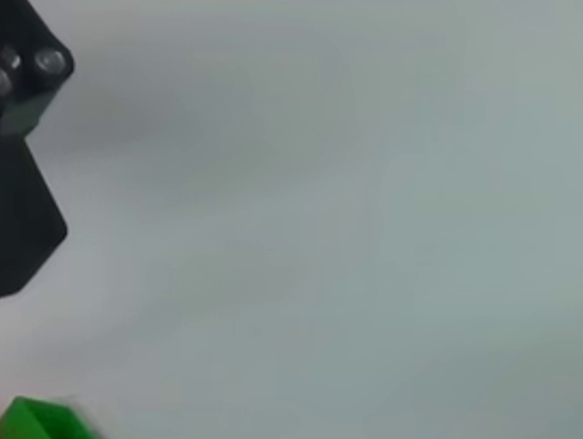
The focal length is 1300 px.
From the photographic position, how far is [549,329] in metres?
0.286

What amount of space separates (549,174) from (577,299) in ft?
0.131

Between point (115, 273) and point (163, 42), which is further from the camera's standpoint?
point (163, 42)

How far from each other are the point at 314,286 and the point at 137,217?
0.162ft

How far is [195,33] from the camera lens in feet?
1.205

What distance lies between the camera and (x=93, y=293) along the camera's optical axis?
0.307 metres

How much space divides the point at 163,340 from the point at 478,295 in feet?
0.235

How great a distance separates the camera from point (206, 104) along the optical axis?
13.68 inches

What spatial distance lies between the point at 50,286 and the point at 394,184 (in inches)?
3.33

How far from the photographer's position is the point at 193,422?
0.917ft

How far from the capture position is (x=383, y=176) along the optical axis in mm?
324

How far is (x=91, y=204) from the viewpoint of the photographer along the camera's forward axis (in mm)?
327

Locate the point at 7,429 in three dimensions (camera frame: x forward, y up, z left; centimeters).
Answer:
(27.0, -4.2, 5.7)

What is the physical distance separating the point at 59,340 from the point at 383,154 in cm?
9.1

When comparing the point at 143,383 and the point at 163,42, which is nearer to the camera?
the point at 143,383

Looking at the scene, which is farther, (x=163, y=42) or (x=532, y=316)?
(x=163, y=42)

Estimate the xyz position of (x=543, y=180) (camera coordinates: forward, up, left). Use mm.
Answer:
(317, 10, -61)

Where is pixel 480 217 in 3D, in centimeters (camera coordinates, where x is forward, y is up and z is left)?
(31.1, 0.1, -4.5)

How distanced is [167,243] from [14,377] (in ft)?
0.158

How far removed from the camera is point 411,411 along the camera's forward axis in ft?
0.903

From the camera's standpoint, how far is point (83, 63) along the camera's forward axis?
0.363m
